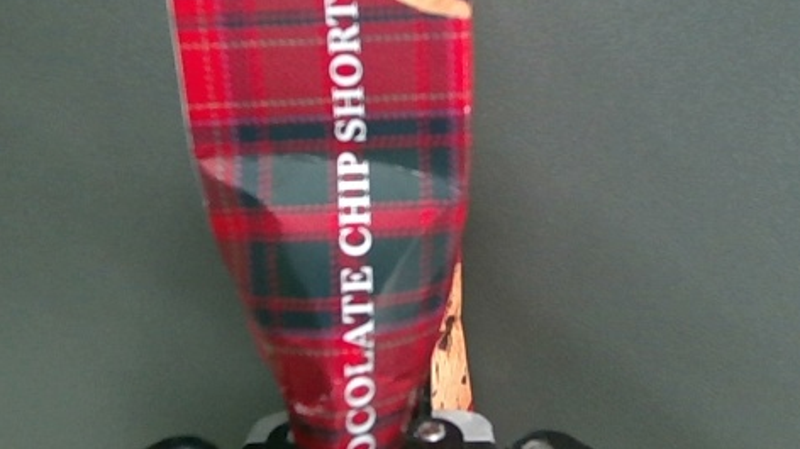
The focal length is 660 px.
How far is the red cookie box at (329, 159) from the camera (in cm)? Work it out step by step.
True span ≈ 3.5 cm
Endpoints: (197, 164), (470, 155)
Span in the image = sqrt((470 - 197)^2 + (164 - 155)^2) = 273 px
Depth = focal length * true span / span in the image = 660 * 3.5 / 273 = 8.5 cm
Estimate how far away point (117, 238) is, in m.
0.18
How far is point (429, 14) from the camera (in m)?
0.08
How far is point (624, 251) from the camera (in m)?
0.18
